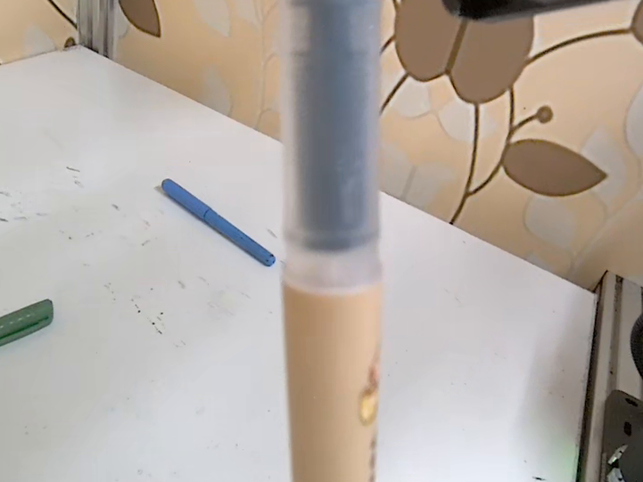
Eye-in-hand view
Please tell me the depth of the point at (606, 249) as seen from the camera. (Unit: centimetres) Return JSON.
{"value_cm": 67.7}

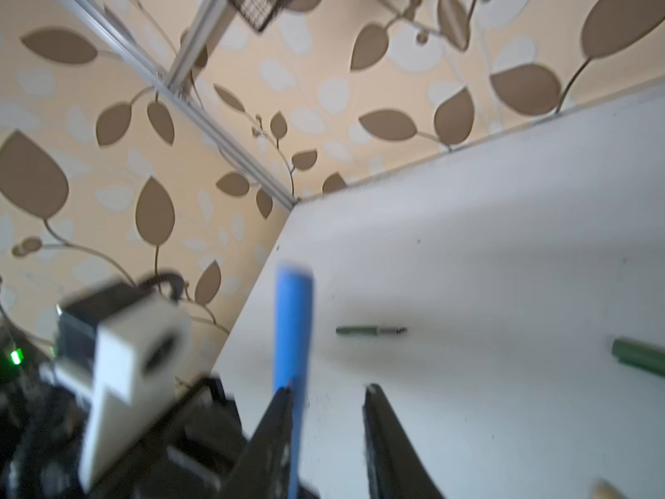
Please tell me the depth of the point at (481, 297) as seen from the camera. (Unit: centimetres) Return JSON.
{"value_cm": 33.1}

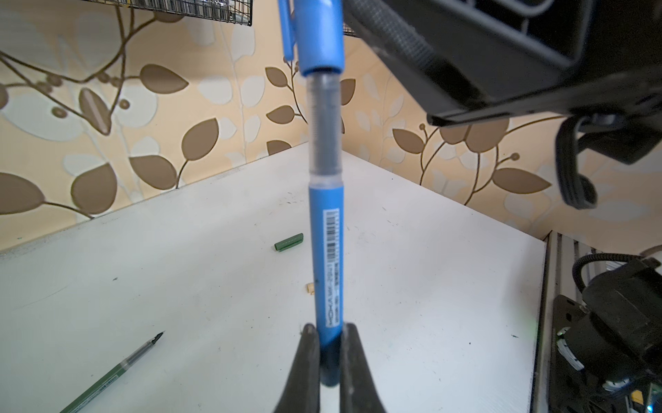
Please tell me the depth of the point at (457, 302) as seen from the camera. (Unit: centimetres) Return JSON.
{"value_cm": 37.2}

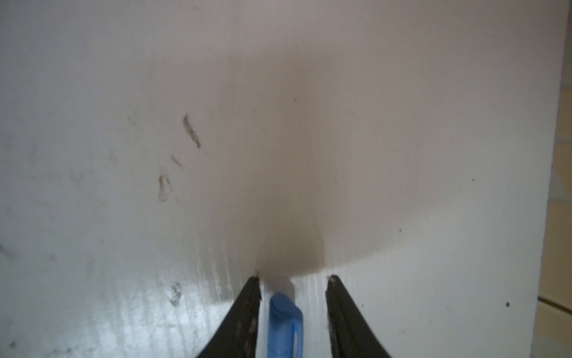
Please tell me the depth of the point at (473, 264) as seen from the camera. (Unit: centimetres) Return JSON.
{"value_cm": 13.4}

